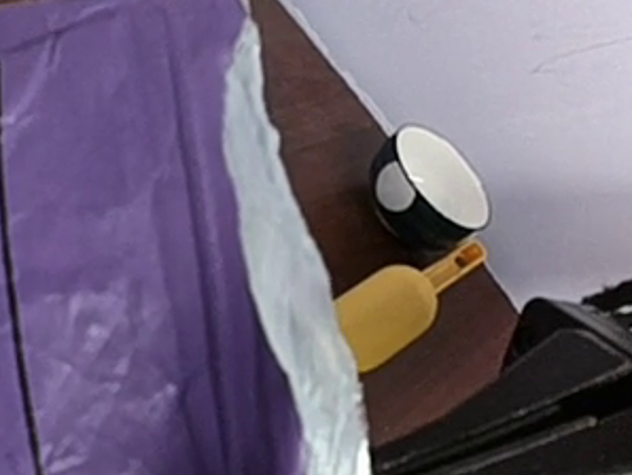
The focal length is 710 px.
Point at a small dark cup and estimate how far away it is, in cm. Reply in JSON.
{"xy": [431, 200], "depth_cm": 57.1}
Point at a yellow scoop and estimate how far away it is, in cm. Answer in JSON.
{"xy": [389, 310], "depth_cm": 51.3}
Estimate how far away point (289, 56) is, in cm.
68.1
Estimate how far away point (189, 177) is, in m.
0.096
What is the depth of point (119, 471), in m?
0.086
